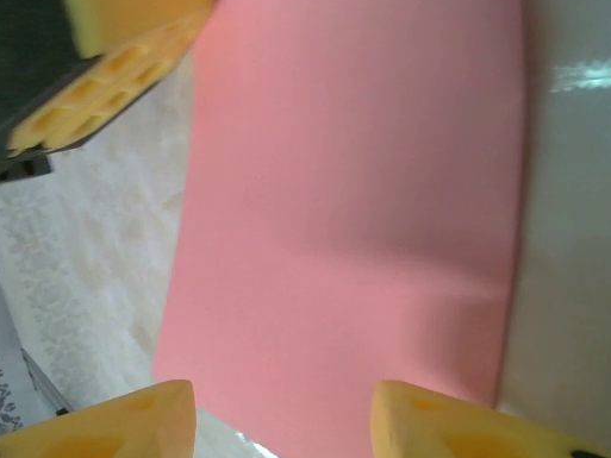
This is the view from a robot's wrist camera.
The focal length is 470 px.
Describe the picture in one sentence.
A flat pink sheet lies between two yellow gripper fingers, with a black and yellow object at the top left and a shiny greyish surface on the right.
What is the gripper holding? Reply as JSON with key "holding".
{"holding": null}
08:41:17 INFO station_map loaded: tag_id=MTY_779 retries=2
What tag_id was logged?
The logged tag_id is MTY_779.
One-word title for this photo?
Stationery
How far is the pink paper at pixel [365, 173] from where the picture was taken? A rough figure will do.
100 mm
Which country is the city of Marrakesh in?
Marrakesh is in Morocco.
